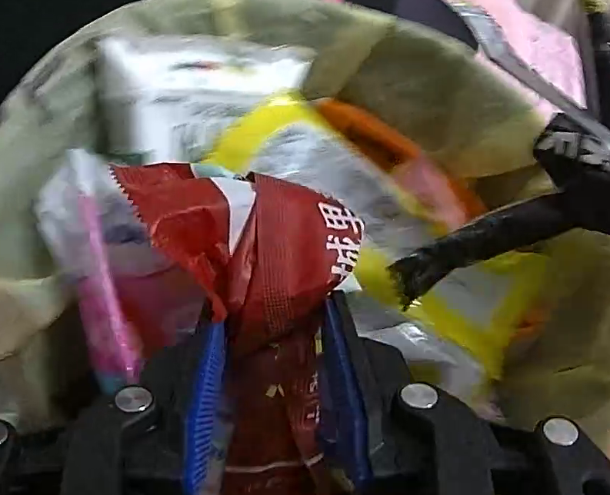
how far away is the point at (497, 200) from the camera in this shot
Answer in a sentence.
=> Measured from the camera, the point at (497, 200) is 18.4cm away.
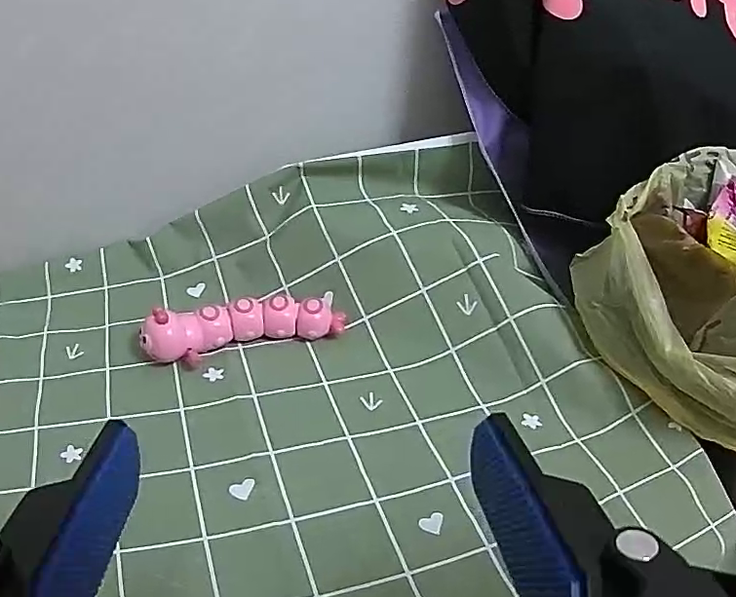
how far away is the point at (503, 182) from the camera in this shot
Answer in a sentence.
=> Measured from the camera, the point at (503, 182) is 46.0cm away.
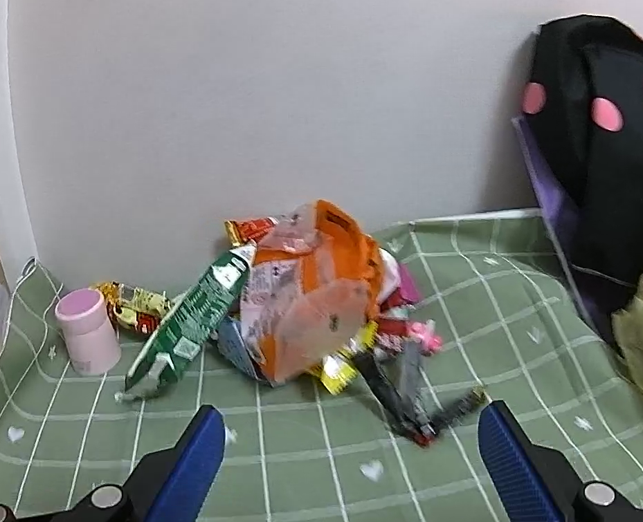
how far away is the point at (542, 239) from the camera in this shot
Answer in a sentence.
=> Measured from the camera, the point at (542, 239) is 43.3cm away.
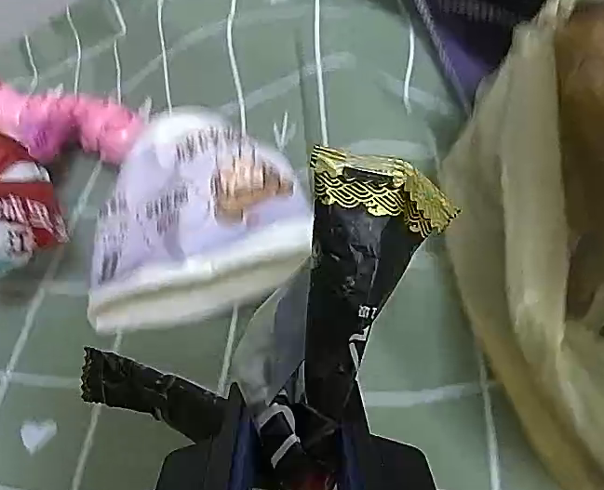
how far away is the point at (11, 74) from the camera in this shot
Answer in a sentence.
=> Measured from the camera, the point at (11, 74) is 39.3cm away.
